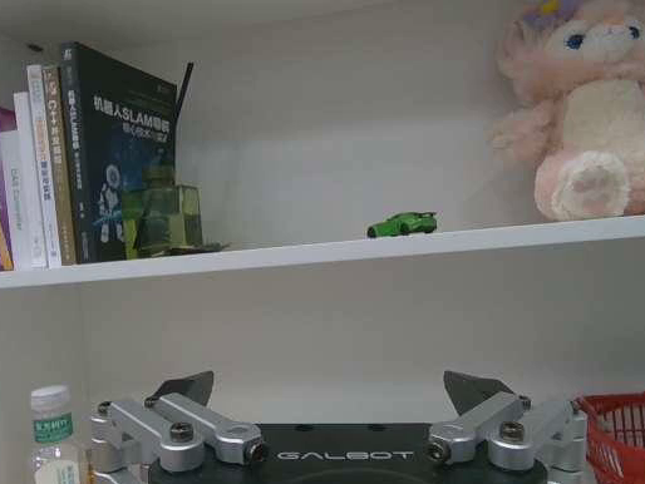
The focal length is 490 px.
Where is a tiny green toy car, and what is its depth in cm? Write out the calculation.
Location: (403, 226)
Opposite edges: (368, 227), (437, 221)
Size in the image = √((437 − 368)² + (227 − 221)²) = 69 px
Actual size ≈ 7.4 cm
Distance from the camera = focal length × actual size / size in the image = 490 × 7.4 / 69 = 52.6 cm
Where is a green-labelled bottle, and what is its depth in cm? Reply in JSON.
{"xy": [58, 474], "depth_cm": 55.0}
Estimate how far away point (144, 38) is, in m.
0.720
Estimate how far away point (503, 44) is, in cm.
60.5
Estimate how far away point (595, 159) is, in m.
0.436
